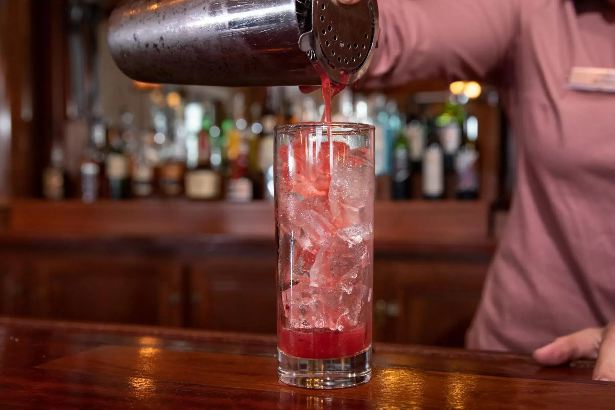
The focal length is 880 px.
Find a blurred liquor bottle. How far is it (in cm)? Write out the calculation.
Position in the image: (238, 154)
Endpoints: (238, 93), (238, 201)
Apparent span = 201 − 93 = 108 px
True span ≈ 29.0 cm
Depth = focal length × true span ÷ apparent span = 880 × 29.0 ÷ 108 = 236.3 cm
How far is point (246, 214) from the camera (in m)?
2.162
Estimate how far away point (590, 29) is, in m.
1.099
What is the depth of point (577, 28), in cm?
109.8
